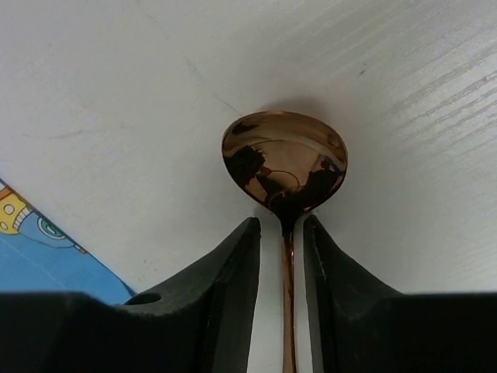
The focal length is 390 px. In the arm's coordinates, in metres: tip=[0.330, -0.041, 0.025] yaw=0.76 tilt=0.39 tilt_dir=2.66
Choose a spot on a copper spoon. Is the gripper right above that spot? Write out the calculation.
Copper spoon: at (284, 163)
Spot straight below the gripper: (281, 224)
Error right in the picture ≈ 0.005 m
Error up in the picture ≈ 0.034 m
Picture right, in the arm's axes = (cos(yaw), sin(yaw)) = (cos(0.76), sin(0.76)) = (0.725, 0.689)
Picture up, in the arm's axes = (-sin(yaw), cos(yaw)) = (-0.689, 0.725)
Move = error right × picture right + error up × picture up = 0.005 × (0.725, 0.689) + 0.034 × (-0.689, 0.725) = (-0.020, 0.028) m
New position = tip + move = (0.330, -0.041) + (-0.020, 0.028) = (0.310, -0.013) m
Length of the move = √((-0.020)² + 0.028²) = 0.034 m
Lined up (within 0.02 m)? 0.034 ≥ 0.02, so no
